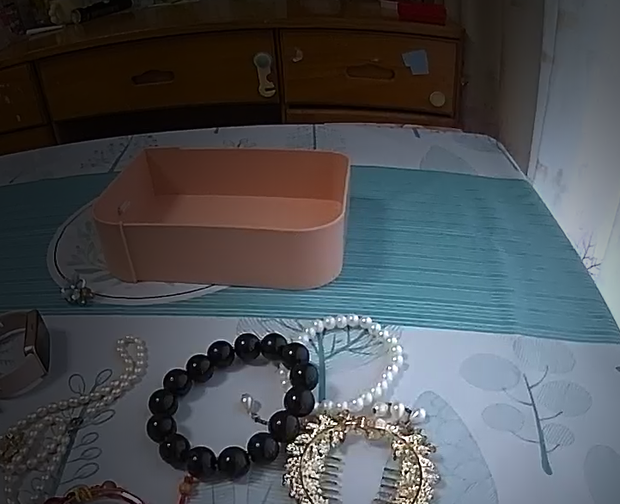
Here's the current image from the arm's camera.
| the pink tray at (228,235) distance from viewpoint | 332 mm |
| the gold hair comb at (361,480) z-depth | 231 mm |
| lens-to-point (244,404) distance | 264 mm |
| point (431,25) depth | 923 mm |
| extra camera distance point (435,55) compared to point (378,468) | 715 mm |
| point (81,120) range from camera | 1057 mm |
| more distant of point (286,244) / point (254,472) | point (286,244) |
